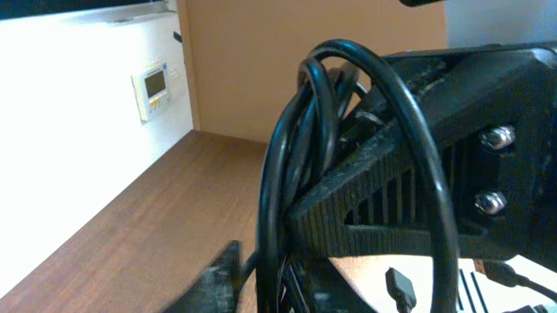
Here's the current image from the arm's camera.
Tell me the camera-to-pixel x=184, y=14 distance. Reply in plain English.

Estimated at 805 millimetres.

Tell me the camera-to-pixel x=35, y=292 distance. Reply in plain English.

Estimated at 481 millimetres.

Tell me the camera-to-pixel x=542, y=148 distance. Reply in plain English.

Estimated at 77 millimetres.

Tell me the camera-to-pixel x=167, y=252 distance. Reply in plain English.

Estimated at 563 millimetres.

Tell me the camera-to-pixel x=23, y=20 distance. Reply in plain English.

Estimated at 462 millimetres.

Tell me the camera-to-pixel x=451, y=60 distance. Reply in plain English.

Estimated at 91 millimetres.

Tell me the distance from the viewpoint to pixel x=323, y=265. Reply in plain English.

78 millimetres.

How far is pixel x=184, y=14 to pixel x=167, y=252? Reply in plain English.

It comes to 650 millimetres.

